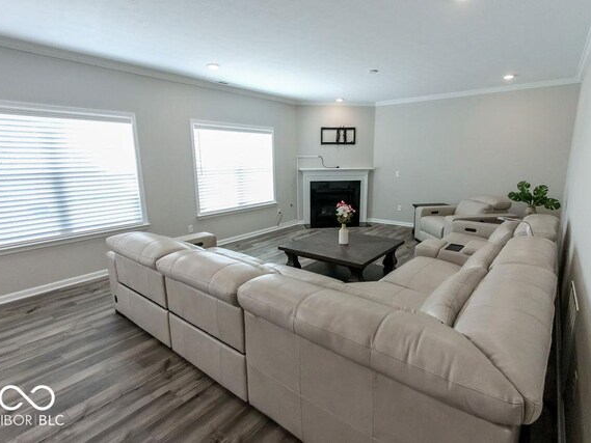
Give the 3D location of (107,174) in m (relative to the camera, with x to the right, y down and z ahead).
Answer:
(-2.31, -0.58, 3.76)

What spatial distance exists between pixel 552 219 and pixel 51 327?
4687 millimetres

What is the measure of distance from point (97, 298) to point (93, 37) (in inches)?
101

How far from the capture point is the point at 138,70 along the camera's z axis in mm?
3813

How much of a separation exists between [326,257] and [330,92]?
3.45m

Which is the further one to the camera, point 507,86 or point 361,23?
point 507,86

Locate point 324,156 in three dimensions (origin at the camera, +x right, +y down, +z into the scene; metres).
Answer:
(0.63, -1.41, 6.49)

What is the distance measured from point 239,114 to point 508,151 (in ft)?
15.1

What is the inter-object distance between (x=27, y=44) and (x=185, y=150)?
1.94 metres

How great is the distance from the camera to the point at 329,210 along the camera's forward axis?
21.5 ft

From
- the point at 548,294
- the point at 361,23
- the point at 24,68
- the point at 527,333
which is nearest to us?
the point at 527,333

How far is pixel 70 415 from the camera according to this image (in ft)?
5.77

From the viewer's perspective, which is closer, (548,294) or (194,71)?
(548,294)

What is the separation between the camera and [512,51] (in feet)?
10.6

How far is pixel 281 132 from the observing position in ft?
19.8

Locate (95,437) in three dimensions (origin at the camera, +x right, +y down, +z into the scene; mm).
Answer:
(-1055, 1139, 1614)

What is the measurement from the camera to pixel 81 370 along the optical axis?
6.95ft

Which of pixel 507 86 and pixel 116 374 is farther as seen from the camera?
pixel 507 86

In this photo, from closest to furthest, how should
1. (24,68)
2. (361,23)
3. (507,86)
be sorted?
1. (361,23)
2. (24,68)
3. (507,86)

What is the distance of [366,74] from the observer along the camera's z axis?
13.5 feet

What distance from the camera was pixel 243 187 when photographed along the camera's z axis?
5492mm

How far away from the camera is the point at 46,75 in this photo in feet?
10.4

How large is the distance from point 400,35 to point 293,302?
2.74m
